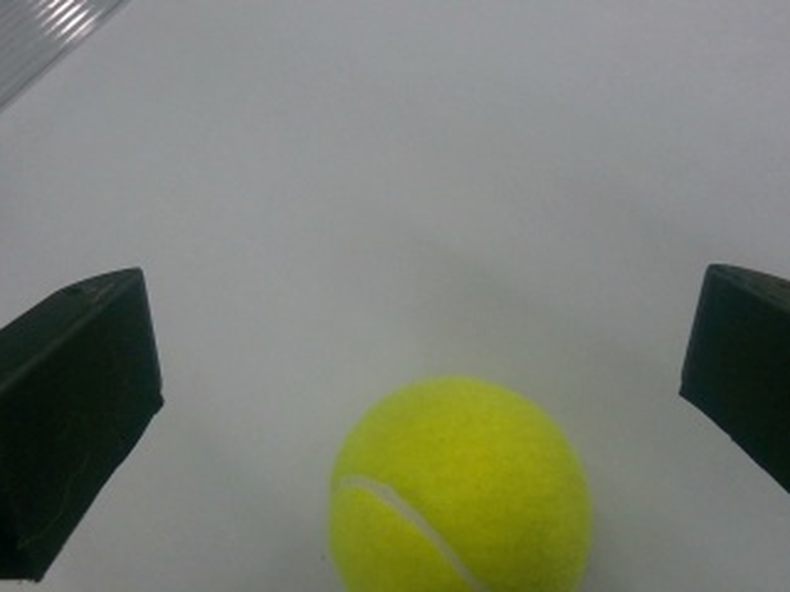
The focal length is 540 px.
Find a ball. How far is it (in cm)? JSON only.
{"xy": [462, 487], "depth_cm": 11.2}
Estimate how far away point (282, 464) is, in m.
0.19
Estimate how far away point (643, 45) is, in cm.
22.8
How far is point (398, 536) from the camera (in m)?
0.11
